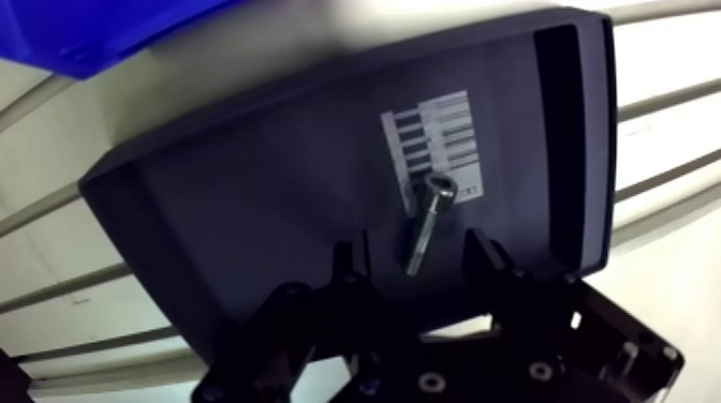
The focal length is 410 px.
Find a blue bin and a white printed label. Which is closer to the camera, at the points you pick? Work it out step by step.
Blue bin: at (69, 36), depth ≈ 9.1 cm
White printed label: at (429, 131), depth ≈ 16.1 cm
Depths: 9.1 < 16.1
Closer: blue bin
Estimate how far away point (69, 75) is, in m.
0.097
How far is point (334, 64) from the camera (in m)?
0.141
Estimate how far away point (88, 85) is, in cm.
14.4
